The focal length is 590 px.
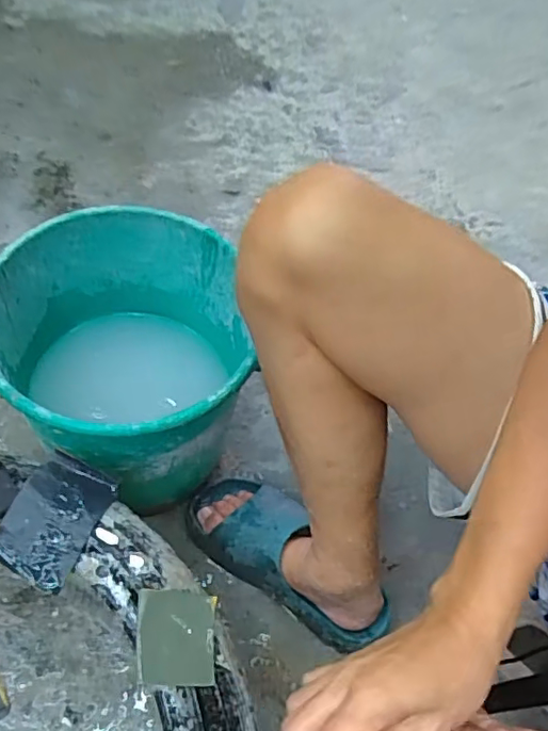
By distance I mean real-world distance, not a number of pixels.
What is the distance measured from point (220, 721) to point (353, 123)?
42.73 inches

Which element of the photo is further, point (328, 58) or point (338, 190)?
point (328, 58)

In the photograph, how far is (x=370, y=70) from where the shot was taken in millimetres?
1309

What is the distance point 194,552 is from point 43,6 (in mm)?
1218

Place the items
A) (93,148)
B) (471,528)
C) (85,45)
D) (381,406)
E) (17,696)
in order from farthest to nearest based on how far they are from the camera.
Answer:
(85,45)
(93,148)
(17,696)
(381,406)
(471,528)

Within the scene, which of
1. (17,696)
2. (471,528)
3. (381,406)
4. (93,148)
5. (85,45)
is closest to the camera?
(471,528)

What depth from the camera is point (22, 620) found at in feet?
2.007

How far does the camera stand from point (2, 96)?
1.123 meters

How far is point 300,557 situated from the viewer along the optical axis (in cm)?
62.1

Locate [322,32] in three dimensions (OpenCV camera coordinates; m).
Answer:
(0.089, -0.672, 1.370)

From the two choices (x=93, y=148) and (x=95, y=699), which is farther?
(x=93, y=148)

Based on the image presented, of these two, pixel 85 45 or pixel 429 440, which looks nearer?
pixel 429 440

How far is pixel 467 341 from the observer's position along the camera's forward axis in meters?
0.440

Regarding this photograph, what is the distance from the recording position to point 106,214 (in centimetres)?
64.1

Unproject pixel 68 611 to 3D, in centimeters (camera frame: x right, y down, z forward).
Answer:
(-23.6, 28.4, 62.9)

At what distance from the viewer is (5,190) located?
3.317 feet

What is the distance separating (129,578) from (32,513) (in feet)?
0.326

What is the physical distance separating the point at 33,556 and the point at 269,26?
1.253 m

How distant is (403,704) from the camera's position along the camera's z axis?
31.7 centimetres

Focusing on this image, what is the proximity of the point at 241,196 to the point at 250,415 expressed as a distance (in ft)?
1.428

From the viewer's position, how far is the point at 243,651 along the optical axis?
0.628 meters

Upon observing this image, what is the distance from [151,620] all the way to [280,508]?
0.910ft

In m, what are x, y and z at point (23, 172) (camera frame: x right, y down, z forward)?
(-0.434, -0.328, 1.043)
